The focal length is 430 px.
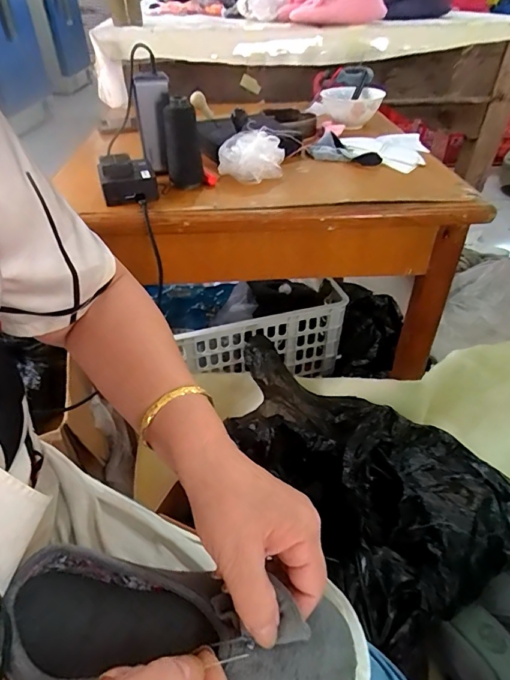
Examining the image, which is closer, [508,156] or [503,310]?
[503,310]

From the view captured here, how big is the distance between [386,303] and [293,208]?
63.5cm

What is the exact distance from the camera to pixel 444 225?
586 millimetres

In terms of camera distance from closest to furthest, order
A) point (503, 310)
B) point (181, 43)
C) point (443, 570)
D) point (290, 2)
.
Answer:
point (443, 570) → point (181, 43) → point (290, 2) → point (503, 310)

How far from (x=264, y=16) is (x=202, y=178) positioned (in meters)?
0.739

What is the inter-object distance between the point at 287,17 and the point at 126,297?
1018 millimetres

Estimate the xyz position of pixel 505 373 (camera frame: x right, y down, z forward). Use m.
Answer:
(0.594, 0.080, 1.013)

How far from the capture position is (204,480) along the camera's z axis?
26.9 cm

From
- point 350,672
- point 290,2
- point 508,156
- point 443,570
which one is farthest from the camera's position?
point 508,156

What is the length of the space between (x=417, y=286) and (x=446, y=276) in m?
0.046

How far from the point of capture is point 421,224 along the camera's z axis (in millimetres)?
574

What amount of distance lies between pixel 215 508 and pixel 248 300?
0.730 meters

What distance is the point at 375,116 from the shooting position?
3.041 feet

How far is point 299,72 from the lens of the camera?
3.336 ft

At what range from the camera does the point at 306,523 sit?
0.866 feet

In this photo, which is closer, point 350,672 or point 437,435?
point 350,672

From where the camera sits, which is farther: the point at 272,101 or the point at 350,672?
the point at 272,101

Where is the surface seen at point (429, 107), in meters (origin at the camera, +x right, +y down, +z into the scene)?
(0.464, -0.621, 1.137)

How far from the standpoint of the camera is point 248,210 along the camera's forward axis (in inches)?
22.35

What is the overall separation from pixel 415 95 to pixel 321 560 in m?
1.222

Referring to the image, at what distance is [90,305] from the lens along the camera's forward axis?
0.350 meters

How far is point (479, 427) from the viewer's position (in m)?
0.964

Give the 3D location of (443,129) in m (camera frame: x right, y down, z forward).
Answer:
(0.518, -0.578, 1.173)
